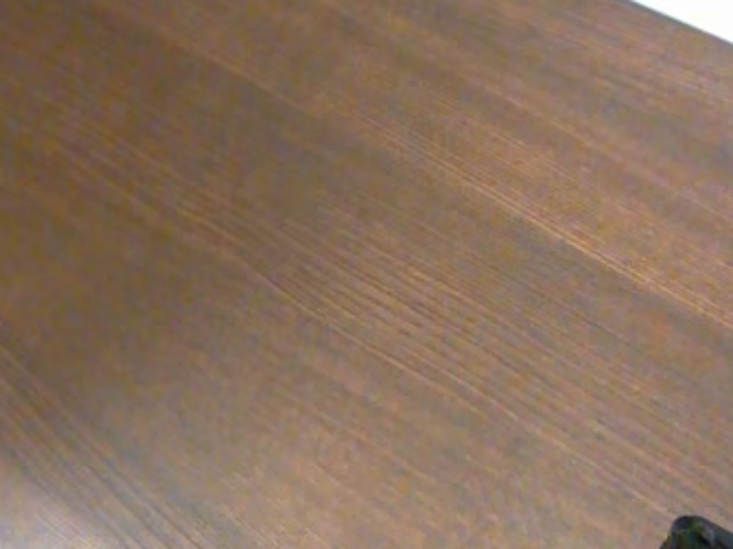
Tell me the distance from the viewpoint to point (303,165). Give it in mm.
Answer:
433
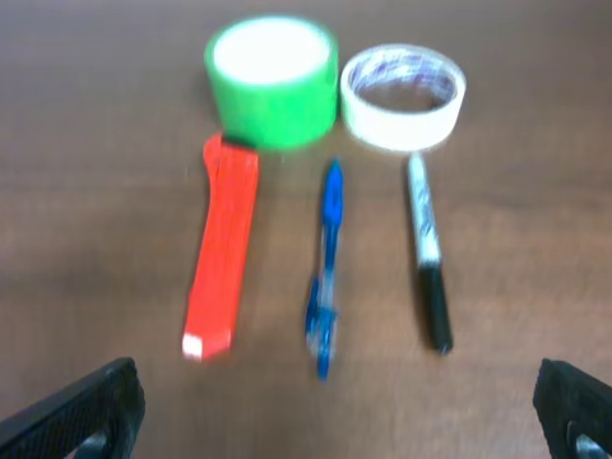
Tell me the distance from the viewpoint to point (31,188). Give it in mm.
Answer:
285
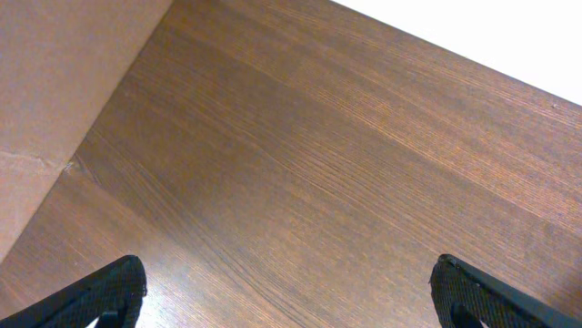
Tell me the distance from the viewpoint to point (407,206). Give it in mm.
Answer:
379
